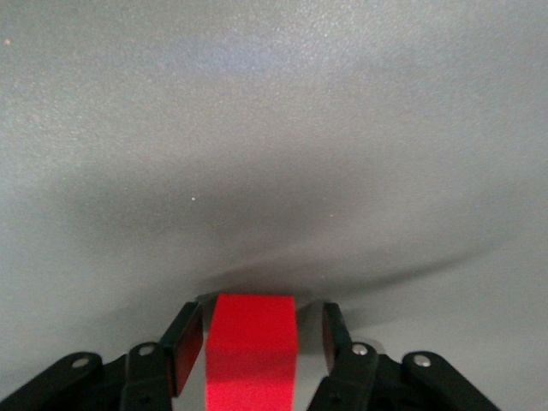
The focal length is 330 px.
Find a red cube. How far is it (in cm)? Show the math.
Pixel: (253, 343)
Edge pixels: (205, 352), (297, 352)
Apparent size = 297 - 205 = 92 px
Physical size ≈ 3.4 cm
Distance = focal length · physical size / apparent size = 330 · 3.4 / 92 = 12.2 cm
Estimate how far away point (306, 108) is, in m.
0.131
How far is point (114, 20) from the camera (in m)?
0.120
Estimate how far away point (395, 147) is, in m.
0.136
